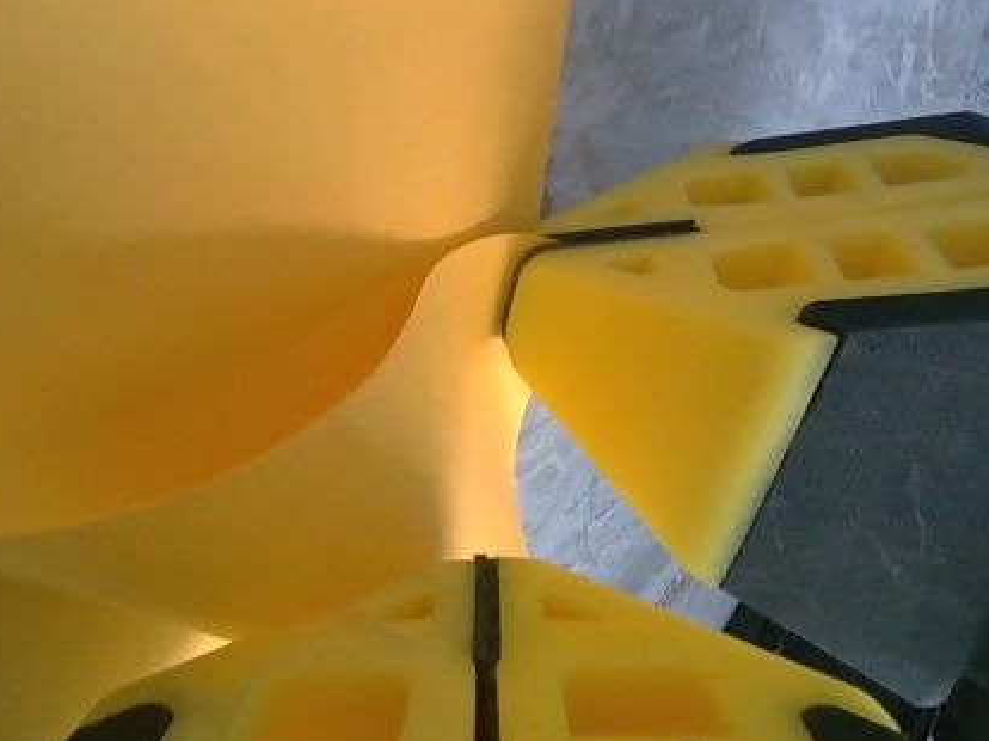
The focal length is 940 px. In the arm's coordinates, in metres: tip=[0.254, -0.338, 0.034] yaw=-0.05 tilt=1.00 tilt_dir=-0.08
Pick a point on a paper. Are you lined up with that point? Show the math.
Paper: pixel (130, 44)
Where the gripper would land, going straight down: (398, 568)
Offset right in the picture ≈ -0.016 m
Offset up in the picture ≈ 0.057 m
Picture right, in the arm's axes = (cos(yaw), sin(yaw)) = (cos(-0.05), sin(-0.05)) = (0.999, -0.050)
Picture up, in the arm's axes = (-sin(yaw), cos(yaw)) = (0.050, 0.999)
Move = offset right · picture right + offset up · picture up = -0.016 · (0.999, -0.050) + 0.057 · (0.050, 0.999) = (-0.013, 0.058) m
New position = tip + move = (0.254, -0.338) + (-0.013, 0.058) = (0.241, -0.280) m
Distance to move = √((-0.013)² + 0.058²) = 0.059 m
Lined up (within 0.02 m)? 0.059 ≥ 0.02, so no
